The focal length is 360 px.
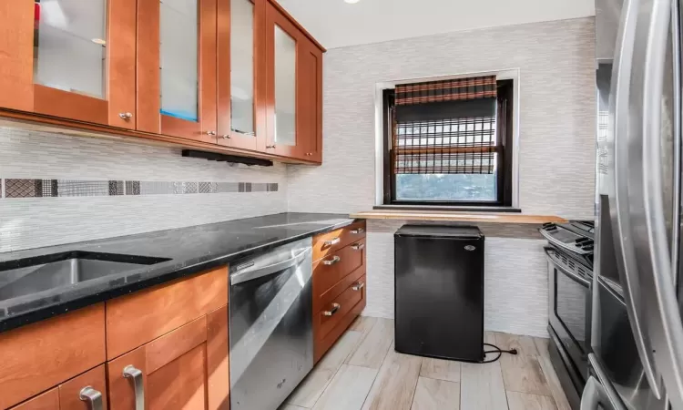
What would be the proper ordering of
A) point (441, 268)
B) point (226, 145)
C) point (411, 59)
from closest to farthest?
point (226, 145) < point (441, 268) < point (411, 59)

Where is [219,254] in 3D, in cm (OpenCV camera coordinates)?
(-44, 18, 129)

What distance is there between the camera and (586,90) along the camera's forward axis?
8.28 feet

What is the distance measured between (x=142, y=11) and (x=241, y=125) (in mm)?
734

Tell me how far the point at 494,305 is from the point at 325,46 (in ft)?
8.29

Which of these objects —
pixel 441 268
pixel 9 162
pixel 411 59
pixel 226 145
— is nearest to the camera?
pixel 9 162

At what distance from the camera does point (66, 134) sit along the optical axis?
1479 millimetres

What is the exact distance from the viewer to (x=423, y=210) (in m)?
2.96

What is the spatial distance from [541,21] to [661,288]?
2.66 meters

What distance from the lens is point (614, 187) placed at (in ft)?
2.20

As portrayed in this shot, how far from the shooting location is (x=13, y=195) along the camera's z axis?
4.27 feet

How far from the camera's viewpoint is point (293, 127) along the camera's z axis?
2625 mm

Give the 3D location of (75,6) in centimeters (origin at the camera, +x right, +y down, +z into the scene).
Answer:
(-86, -64, 117)

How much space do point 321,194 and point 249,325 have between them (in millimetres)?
1851

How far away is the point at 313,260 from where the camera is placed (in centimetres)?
204

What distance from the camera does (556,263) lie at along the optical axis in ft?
6.93

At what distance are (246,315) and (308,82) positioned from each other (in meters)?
2.01

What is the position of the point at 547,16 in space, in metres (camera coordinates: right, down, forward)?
(1.44, -1.31, 2.52)

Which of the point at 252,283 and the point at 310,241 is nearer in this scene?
the point at 252,283

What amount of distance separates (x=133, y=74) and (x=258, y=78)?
0.90m

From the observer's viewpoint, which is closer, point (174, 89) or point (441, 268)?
point (174, 89)

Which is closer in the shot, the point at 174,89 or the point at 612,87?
the point at 612,87

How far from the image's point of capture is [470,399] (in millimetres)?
1891
